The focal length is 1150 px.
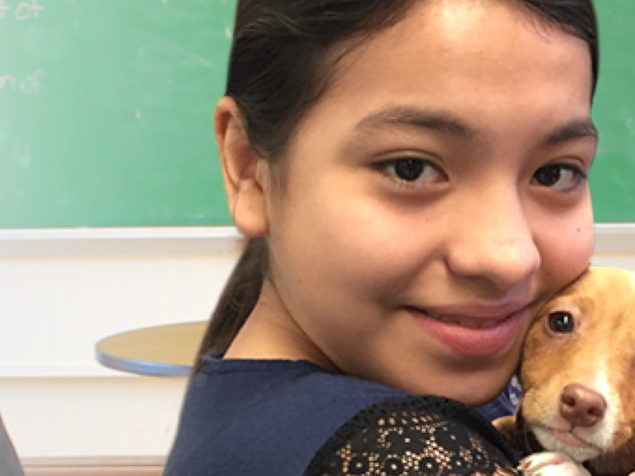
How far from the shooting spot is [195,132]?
3.65 metres

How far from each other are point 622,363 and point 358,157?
300 mm

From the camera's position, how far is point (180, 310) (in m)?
3.65

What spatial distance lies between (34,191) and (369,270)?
3.02 m

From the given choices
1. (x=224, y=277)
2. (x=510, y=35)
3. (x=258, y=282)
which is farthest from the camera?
(x=224, y=277)

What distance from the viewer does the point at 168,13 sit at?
143 inches

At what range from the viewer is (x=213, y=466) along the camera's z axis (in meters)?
0.73

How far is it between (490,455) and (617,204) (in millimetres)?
2989

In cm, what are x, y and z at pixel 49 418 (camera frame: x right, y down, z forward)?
(-86, 58, 370)

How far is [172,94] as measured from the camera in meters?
3.65

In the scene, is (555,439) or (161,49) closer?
(555,439)

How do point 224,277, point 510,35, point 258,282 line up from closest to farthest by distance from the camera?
1. point 510,35
2. point 258,282
3. point 224,277

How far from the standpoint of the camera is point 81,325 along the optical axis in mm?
3664

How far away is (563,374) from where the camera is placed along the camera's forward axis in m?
0.88

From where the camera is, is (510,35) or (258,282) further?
(258,282)

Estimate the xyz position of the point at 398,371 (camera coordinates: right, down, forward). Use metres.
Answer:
(0.06, 0.09, 0.81)

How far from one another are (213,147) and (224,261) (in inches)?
14.1

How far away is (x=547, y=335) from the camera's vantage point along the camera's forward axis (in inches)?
35.5

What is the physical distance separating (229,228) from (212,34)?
2.02 ft

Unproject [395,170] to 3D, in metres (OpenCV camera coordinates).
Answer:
(0.05, -0.04, 0.77)

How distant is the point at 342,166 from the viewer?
2.55 ft

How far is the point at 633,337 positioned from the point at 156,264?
2.84m

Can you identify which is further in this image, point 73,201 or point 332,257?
point 73,201
